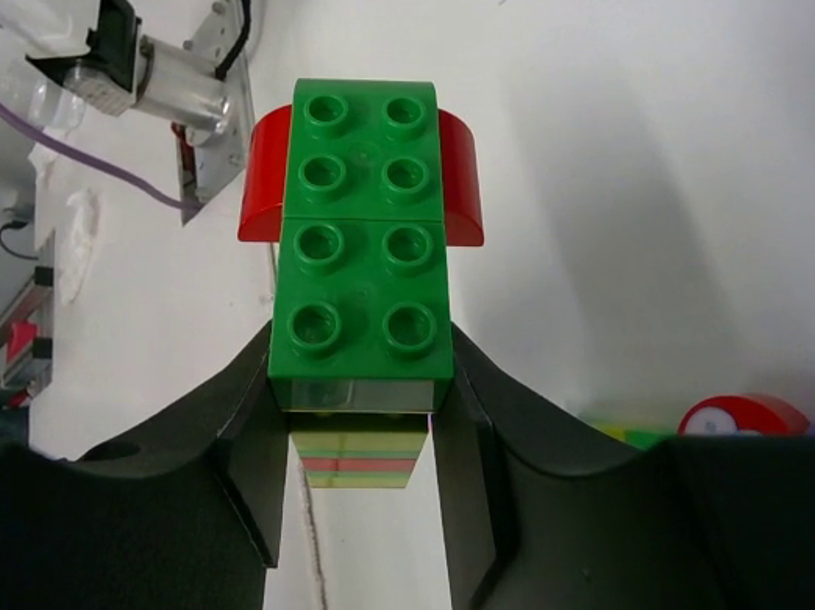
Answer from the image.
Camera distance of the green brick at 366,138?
~5.2 inches
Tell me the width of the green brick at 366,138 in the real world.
~1.3 inches
